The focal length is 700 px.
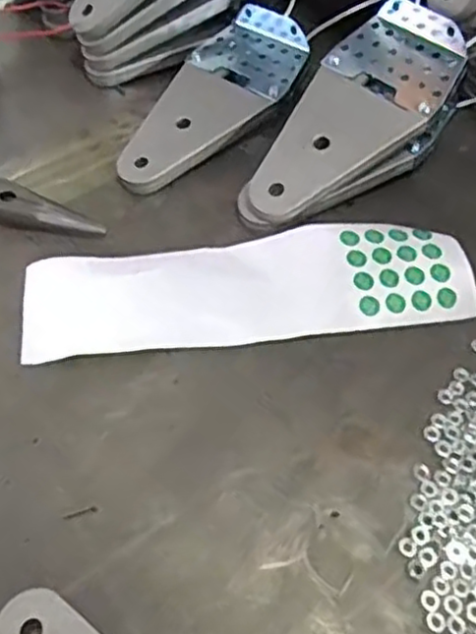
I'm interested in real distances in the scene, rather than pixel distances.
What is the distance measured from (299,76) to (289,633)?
29.3 cm

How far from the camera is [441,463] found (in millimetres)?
316

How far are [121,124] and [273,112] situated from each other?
9.5 cm

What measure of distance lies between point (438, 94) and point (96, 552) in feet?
0.92

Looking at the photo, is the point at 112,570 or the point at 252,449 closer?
the point at 112,570

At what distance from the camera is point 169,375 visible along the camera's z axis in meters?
0.33

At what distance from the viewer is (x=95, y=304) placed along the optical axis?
0.35 m

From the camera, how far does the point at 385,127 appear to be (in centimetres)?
36.7

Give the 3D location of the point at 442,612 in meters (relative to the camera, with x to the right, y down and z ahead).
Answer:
(0.075, 0.109, 0.285)

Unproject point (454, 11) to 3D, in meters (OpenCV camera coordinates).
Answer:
(0.116, -0.164, 0.370)

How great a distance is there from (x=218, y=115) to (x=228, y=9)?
0.296ft

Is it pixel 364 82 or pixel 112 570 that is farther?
pixel 364 82

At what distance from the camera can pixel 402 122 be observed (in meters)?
0.37

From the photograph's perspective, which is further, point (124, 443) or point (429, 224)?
point (429, 224)

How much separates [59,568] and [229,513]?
0.07 m

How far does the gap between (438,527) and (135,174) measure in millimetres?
230

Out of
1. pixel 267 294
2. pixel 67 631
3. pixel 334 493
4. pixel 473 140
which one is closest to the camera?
pixel 67 631

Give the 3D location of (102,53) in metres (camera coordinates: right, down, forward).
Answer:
(-0.086, -0.168, 0.429)

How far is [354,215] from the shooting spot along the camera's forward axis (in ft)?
1.25

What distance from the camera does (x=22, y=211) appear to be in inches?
14.41

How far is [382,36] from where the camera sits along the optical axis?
0.39 metres

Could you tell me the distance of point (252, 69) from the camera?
0.42 meters

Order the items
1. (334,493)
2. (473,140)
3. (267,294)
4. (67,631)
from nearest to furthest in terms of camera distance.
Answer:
(67,631) < (334,493) < (267,294) < (473,140)
